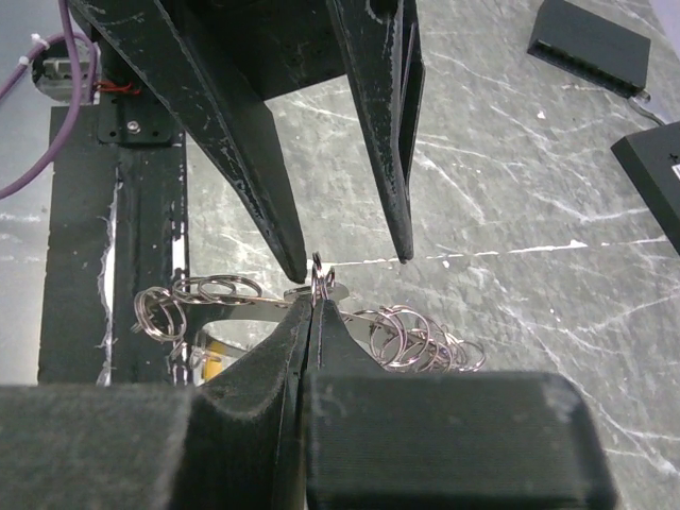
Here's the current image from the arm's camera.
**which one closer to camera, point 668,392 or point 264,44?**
point 264,44

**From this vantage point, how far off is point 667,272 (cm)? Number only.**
53.0

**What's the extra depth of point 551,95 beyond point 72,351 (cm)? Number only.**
22.4

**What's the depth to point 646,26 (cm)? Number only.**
69.4

